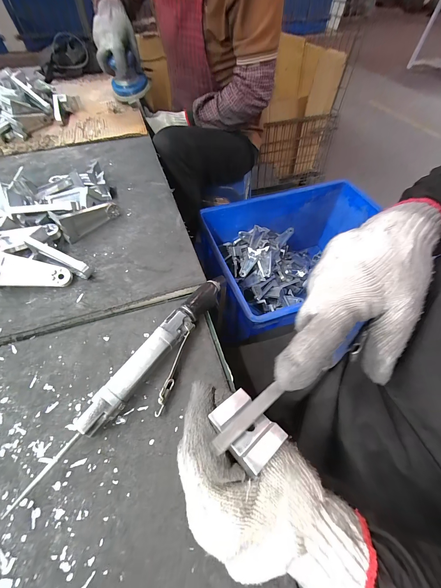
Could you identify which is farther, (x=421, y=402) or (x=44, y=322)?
(x=44, y=322)

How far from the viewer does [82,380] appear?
25.9 cm

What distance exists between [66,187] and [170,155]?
0.246 m

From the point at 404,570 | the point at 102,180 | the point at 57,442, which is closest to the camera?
the point at 404,570

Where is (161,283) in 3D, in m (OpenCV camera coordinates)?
(-0.079, -0.014, 0.319)

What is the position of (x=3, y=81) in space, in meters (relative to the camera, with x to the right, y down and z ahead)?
(-0.560, -0.549, 0.614)

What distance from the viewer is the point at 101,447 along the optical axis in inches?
8.89

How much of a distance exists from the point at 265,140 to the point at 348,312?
1.540 metres

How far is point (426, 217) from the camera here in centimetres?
19.9

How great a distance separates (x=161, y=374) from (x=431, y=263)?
270 mm

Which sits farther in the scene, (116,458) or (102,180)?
(102,180)

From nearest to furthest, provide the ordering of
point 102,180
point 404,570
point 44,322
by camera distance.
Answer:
point 404,570
point 44,322
point 102,180

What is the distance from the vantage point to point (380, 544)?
156 mm

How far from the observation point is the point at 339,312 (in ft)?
0.571

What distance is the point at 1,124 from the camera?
22.06 inches

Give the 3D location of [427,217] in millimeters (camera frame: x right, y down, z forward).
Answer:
(174, -64, 200)

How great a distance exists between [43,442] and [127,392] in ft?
0.300

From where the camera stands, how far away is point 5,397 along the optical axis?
24.8 cm

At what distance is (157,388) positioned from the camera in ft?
0.844

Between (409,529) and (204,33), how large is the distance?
983 millimetres

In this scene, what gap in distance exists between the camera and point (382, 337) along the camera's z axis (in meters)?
0.184

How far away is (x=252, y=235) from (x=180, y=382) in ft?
2.066
